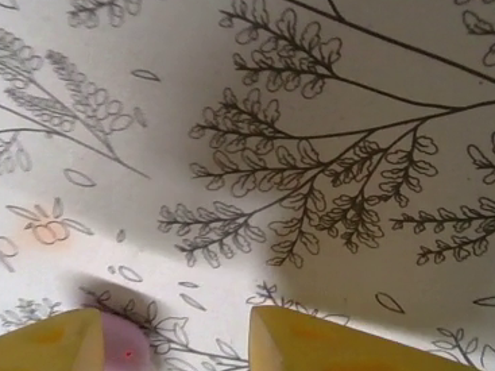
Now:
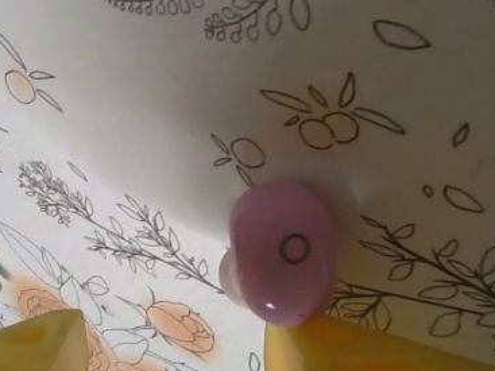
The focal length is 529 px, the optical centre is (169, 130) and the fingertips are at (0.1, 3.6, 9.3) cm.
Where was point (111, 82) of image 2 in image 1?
out of view
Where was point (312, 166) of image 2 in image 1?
[45, 255]
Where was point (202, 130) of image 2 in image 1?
out of view
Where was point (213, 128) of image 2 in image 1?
out of view
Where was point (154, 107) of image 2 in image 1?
out of view
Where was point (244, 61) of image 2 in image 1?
out of view
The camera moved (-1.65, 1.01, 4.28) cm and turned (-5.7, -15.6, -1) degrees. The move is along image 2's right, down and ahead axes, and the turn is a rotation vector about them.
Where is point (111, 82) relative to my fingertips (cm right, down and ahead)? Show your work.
In image 1: out of view, so can't triangulate
Depth by eye ≈ 9.4 cm
Right of the camera = (x − centre x) × depth / focal length = (111 − 169) × 9.4 / 529 = -1.0 cm
Down from the camera = (y − centre y) × depth / focal length = (82 − 130) × 9.4 / 529 = -0.9 cm
Offset = (right, down, depth) − fingertips = (-1.0, -0.9, 9.4) − (0.1, 3.6, 9.3) = (-1.1, -4.5, 0.1) cm
Between the fingers? no
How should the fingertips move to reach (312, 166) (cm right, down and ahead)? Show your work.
In image 1: (45, 255)
Lens distortion: small
With the camera's turn undone = (45, 255) rotated by (5.7, 15.6, 1) degrees = (191, 197)
Shift in x = 191 − 312 = -121 px
Pixels from centre = 191 − 169 = 22 px
Depth = (focal length × move right − pixels from centre × move ahead) / shift = (529 × (-1.65) − 22 × 4.28) / (-121) = (-872.85 − 94.16) / (-121) = -967.01 / (-121) = 8.0 cm
Right of the camera = (x − centre x) × depth / focal length = (312 − 169) × 8.0 / 529 = 2.2 cm
Down from the camera = (y − centre y) × depth / focal length = (166 − 130) × 8.0 / 529 = 0.5 cm
Offset = (right, down, depth) − fingertips = (2.2, 0.5, 8.0) − (0.1, 3.6, 9.3) = (2.1, -3.1, -1.3) cm
Between the fingers? no
